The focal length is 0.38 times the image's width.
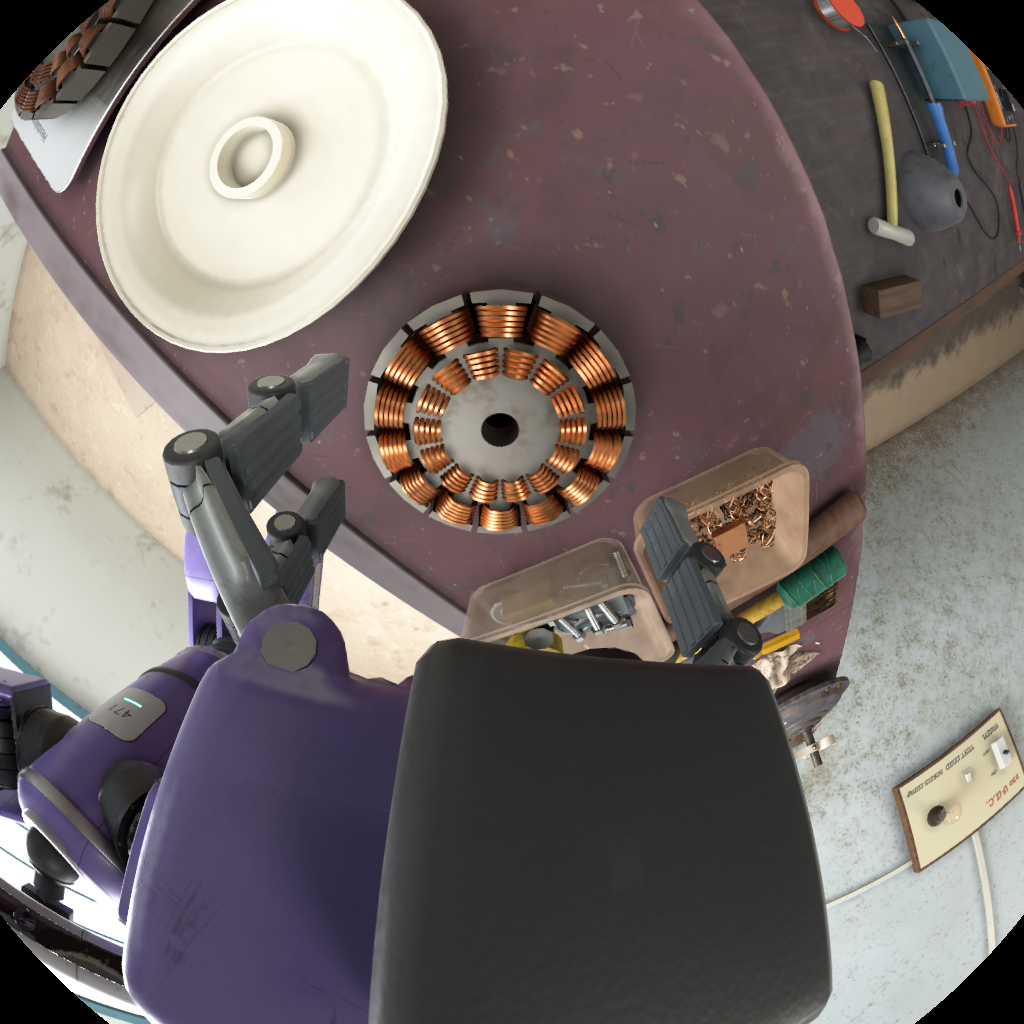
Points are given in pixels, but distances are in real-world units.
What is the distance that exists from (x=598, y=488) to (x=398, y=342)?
0.122 metres

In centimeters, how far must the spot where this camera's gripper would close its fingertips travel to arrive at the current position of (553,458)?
4.1

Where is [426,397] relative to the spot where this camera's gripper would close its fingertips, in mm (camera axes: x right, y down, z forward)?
(-34, -37, 11)

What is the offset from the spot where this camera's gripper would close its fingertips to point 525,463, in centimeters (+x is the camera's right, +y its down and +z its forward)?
(1.0, -1.1, 3.8)

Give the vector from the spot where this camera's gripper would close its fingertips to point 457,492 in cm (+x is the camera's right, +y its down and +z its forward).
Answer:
(-2.4, 0.3, 4.3)

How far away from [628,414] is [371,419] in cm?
12.1

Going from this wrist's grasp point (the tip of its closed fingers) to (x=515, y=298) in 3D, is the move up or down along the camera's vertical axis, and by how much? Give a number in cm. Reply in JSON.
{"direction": "up", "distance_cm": 7.3}

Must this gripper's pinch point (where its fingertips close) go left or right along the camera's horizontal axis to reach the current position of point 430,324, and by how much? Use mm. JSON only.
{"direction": "left", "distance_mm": 29}

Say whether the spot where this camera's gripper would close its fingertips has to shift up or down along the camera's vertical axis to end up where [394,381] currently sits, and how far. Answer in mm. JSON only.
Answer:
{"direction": "up", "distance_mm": 44}

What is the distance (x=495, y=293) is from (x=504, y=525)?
118 millimetres

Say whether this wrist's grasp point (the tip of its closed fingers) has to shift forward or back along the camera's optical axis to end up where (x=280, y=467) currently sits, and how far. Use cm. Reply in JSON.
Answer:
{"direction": "back", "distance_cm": 6.1}

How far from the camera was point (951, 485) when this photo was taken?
32.93 inches

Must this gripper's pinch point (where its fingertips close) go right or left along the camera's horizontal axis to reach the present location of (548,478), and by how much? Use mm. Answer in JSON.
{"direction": "right", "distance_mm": 21}

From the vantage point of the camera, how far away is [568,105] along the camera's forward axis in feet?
0.338

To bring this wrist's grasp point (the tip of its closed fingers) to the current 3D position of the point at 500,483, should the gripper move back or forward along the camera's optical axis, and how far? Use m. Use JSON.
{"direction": "forward", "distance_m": 0.045}

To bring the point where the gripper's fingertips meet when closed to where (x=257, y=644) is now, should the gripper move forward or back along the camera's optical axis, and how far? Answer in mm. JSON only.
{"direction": "back", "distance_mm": 113}

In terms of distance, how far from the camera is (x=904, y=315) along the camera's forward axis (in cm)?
26.9

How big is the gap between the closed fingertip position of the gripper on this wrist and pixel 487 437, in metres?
0.042

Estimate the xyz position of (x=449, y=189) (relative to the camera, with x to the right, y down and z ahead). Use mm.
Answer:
(-27, -141, 129)

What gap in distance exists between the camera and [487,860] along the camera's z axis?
0.014 metres
